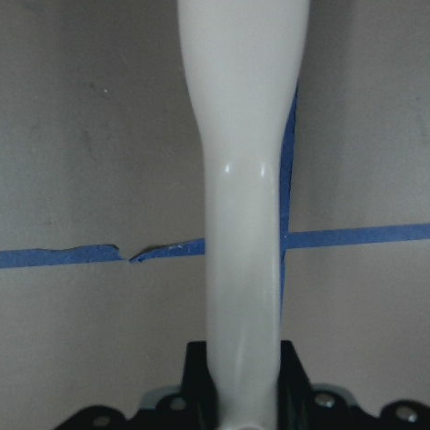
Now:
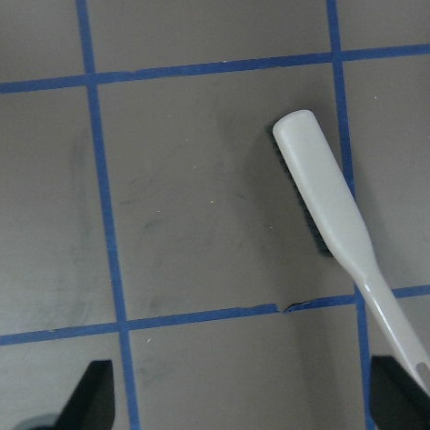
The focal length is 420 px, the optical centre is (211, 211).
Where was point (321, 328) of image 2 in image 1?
[202, 287]
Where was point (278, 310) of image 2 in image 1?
[120, 256]
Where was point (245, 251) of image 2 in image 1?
[46, 138]
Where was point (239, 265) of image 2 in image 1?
[36, 168]
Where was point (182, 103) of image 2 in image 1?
out of view
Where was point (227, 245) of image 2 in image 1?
[4, 121]
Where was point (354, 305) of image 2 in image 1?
hidden
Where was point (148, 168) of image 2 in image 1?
out of view
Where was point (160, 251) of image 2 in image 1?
out of view
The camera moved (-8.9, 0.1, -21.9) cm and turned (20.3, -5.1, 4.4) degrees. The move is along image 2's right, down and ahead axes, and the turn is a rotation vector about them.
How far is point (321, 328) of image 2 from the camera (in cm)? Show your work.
In image 1: (202, 287)
Lens distortion: small
Without the rotation = (202, 287) rotated by (-20.3, 5.1, -4.4) degrees = (254, 458)
Shift in y = 458 - 328 = 130 px
Pixels from centre = 458 - 211 = 247 px
Depth = (focal length * move down - pixels from centre * move ahead) / shift = (420 * 0.1 - 247 * (-21.9)) / 130 = (42 - (-5409.3)) / 130 = 5451.3 / 130 = 41.9 cm
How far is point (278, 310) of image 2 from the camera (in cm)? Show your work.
In image 1: (120, 256)
Lens distortion: small
Without the rotation = (120, 256) rotated by (-20.3, 5.1, -4.4) degrees = (161, 424)
Shift in x = 161 - 278 = -117 px
Pixels from centre = 161 - 211 = -50 px
Depth = (focal length * move right - pixels from centre * move ahead) / shift = (420 * (-8.9) - (-50) * (-21.9)) / (-117) = (-3738 - 1095) / (-117) = -4833 / (-117) = 41.3 cm
